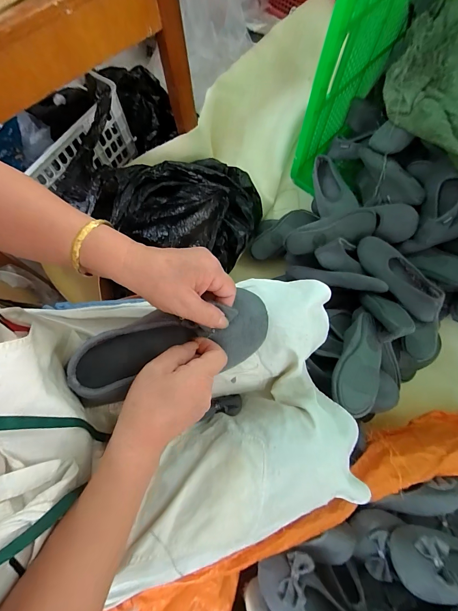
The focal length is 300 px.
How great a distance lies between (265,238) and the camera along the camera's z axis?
0.835m

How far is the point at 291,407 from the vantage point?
15.76 inches

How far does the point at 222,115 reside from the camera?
3.428 feet

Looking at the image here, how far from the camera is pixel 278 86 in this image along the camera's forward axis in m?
1.076

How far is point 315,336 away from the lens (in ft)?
1.297

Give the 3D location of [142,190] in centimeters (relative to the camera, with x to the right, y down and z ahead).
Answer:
(-19.1, -25.3, 65.1)

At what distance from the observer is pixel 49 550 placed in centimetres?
24.2

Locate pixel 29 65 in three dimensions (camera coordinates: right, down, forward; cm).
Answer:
(-30.4, -36.5, 45.0)

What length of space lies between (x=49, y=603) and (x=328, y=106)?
1.037m

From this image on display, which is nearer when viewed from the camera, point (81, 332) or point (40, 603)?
point (40, 603)

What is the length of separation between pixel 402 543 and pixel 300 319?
1.559 feet

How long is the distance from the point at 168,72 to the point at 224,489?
77.1 cm

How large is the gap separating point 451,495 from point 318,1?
1528 mm

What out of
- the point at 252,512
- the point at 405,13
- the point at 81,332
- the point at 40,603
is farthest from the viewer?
the point at 405,13

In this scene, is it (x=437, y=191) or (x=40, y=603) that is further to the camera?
(x=437, y=191)

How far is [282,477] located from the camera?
335mm

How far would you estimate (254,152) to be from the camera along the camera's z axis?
1.013 m

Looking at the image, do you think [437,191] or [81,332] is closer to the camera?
[81,332]

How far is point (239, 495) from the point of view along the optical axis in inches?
12.85

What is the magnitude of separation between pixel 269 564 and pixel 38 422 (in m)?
0.488

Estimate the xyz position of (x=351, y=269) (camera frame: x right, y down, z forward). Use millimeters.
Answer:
(305, -91, 739)

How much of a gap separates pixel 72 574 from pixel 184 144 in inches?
32.46

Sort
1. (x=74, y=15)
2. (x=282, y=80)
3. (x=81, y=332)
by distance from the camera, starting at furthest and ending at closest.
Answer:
(x=282, y=80)
(x=74, y=15)
(x=81, y=332)
